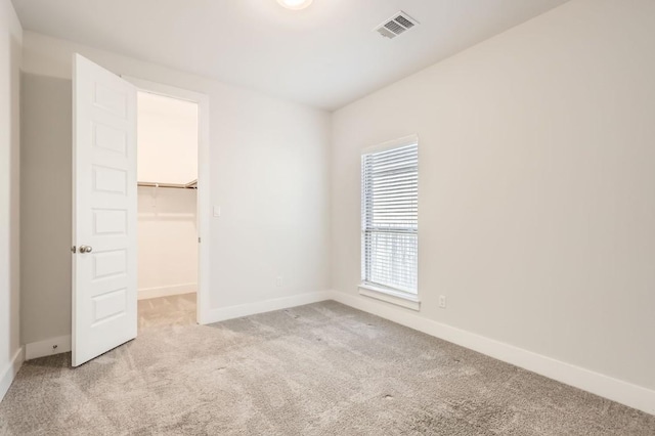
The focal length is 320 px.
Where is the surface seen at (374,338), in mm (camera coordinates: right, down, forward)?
(450, 1162, 3059)

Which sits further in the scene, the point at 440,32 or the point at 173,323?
the point at 173,323

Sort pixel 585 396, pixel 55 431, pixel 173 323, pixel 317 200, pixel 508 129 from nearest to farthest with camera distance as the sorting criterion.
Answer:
pixel 55 431 → pixel 585 396 → pixel 508 129 → pixel 173 323 → pixel 317 200

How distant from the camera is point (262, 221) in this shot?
3951 millimetres

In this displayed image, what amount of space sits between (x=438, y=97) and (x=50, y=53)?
11.4ft

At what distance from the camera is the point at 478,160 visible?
9.19 ft

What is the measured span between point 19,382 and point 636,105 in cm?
447

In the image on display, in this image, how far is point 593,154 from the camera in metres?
2.14

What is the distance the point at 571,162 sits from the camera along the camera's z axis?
88.1 inches

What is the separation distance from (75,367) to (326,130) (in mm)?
3722

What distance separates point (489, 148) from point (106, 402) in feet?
11.0

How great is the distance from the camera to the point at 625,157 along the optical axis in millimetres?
2014

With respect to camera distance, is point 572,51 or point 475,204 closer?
point 572,51

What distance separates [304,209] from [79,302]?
8.46 ft

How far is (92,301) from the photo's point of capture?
2592mm

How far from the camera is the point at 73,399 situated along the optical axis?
2.00m

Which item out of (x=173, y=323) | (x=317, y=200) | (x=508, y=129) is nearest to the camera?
(x=508, y=129)

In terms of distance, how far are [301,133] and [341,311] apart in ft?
7.83

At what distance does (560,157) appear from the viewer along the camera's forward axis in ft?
7.53

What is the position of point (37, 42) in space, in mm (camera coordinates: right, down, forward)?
(-2431, -1470, 2652)

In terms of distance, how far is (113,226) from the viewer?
2793 mm

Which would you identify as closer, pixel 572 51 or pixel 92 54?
pixel 572 51

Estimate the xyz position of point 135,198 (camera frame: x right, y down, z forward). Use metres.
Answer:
(-1.83, -0.19, 3.03)
